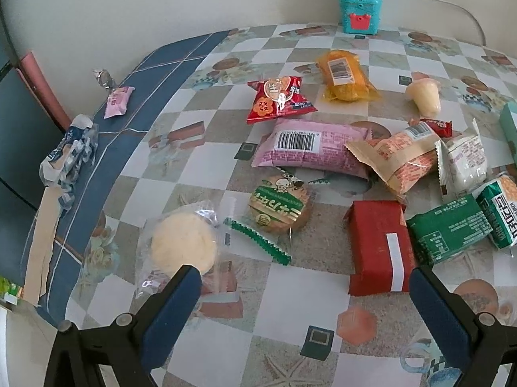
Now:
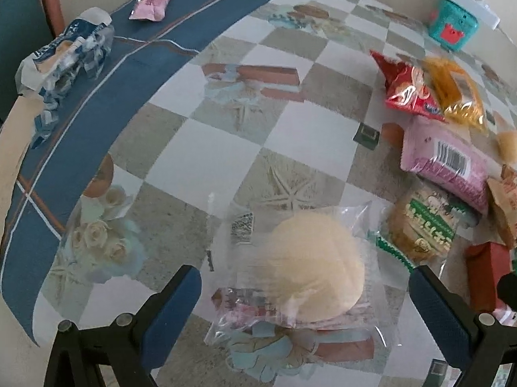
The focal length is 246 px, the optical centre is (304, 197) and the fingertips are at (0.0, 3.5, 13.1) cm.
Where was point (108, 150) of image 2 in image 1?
[102, 208]
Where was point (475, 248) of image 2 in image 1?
[348, 212]
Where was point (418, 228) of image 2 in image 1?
[261, 207]
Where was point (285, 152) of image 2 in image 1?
[189, 182]
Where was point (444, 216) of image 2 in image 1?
[294, 191]
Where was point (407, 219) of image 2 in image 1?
[251, 203]
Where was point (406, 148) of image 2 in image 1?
[260, 148]
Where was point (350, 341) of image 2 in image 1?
[224, 302]
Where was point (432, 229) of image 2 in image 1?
[276, 205]
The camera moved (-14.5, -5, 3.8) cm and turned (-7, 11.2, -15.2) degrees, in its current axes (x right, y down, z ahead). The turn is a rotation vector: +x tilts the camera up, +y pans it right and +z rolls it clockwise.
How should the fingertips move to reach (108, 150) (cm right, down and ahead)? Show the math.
Match in image 1: (102, 208)
Lens distortion: too large to triangulate
Depth by eye ≈ 14.7 cm
Right of the camera ≈ -15.5 cm
Down from the camera ≈ -3.7 cm
From the fingertips = (right, down, depth) - fingertips = (-15.5, -3.7, 14.7) - (0.0, 3.5, 13.1) = (-15.5, -7.2, 1.6) cm
If I closed now, would that point be between the fingertips? no
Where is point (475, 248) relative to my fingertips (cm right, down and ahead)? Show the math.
Match in image 1: (348, 212)
Lens distortion: too large to triangulate
Depth by eye ≈ 16.3 cm
Right of the camera ≈ 14.1 cm
Down from the camera ≈ 4.3 cm
From the fingertips = (right, down, depth) - fingertips = (14.1, 4.3, 16.3) - (0.0, 3.5, 13.1) = (14.1, 0.8, 3.2) cm
If I closed now, would that point be between the fingertips? no
